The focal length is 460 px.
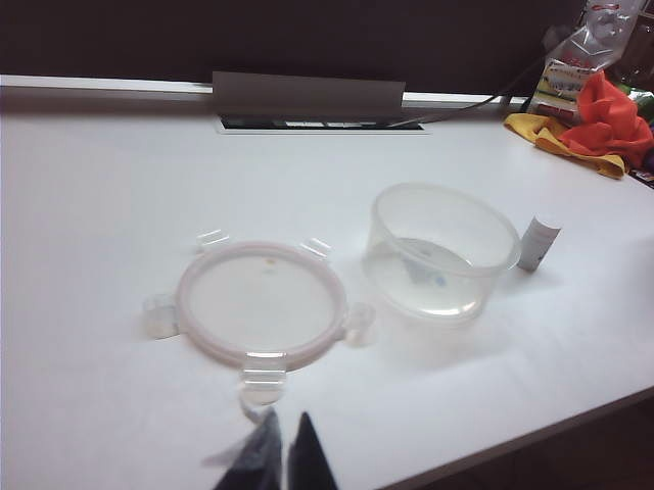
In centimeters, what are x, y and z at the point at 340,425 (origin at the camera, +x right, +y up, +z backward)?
(0.4, -13.8, -35.7)

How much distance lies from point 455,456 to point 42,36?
74.1 cm

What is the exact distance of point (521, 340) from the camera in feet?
1.543

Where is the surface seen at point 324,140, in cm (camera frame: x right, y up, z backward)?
(-1.8, 17.3, -75.6)

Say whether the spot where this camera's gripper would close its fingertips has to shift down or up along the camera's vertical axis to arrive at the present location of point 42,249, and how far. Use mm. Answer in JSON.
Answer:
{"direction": "up", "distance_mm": 35}

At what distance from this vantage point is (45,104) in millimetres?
670

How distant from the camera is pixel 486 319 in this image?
485mm

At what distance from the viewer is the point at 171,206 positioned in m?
0.536

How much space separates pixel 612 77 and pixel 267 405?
1.037m

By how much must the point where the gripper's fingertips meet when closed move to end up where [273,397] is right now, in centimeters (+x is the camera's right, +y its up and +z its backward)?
(-4.0, -8.1, -26.9)

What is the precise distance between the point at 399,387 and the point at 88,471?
9.23 inches

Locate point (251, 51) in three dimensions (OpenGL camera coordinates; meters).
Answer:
(-0.139, 0.323, -0.772)

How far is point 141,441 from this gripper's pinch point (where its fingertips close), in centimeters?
27.2

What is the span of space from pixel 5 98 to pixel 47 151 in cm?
17.2

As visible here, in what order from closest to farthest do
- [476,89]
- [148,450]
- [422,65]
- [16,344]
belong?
[148,450] → [16,344] → [422,65] → [476,89]

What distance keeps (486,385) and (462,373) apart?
23mm

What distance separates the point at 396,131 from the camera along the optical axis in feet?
2.780

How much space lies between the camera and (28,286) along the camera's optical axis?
1.329 feet

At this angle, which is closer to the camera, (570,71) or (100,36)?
(100,36)

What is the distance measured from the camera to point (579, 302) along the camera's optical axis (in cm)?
53.8

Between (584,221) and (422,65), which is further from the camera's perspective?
(422,65)

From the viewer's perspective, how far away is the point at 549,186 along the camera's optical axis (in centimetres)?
78.4

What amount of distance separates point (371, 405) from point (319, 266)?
0.542 ft

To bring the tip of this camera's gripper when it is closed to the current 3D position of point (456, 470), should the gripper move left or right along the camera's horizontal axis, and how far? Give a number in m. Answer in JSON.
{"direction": "right", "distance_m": 0.101}

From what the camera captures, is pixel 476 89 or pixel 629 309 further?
pixel 476 89

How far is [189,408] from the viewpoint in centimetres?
34.4

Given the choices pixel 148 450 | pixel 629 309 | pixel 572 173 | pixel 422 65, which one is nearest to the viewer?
pixel 148 450
